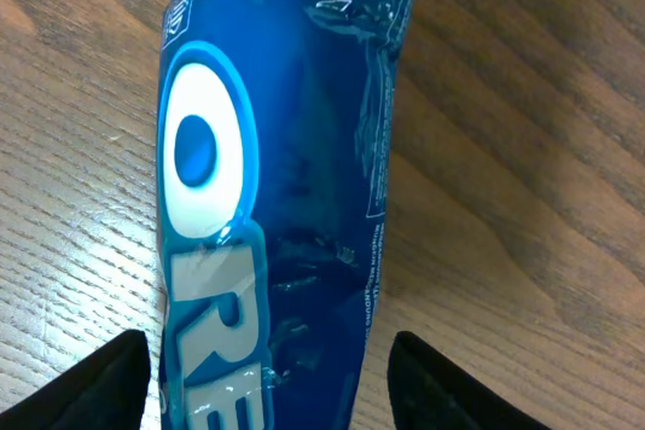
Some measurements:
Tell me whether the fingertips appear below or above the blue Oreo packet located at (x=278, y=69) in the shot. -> below
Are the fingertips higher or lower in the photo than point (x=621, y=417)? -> higher
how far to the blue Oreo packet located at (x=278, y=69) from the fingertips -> ~0.066 m
